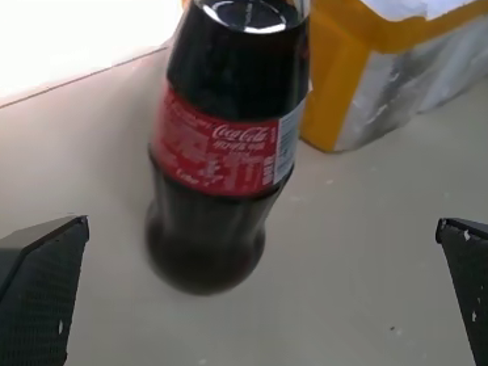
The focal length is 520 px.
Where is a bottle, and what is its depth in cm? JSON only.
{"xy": [223, 141], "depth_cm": 16.4}
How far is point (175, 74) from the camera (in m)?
0.165
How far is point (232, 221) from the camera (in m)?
0.193
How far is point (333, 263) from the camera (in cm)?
24.7
